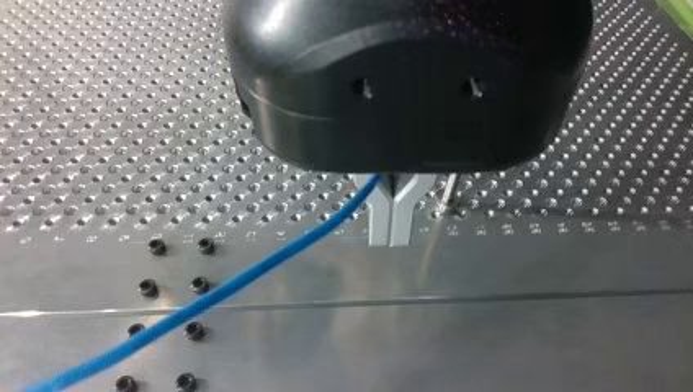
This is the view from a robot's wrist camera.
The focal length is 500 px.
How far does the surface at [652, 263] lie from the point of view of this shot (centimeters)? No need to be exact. Depth: 34 centimeters.
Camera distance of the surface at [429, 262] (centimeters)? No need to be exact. 33 centimeters or so.
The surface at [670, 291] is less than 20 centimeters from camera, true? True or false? false
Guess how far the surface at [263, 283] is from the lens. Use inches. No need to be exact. 12 inches, roughly.
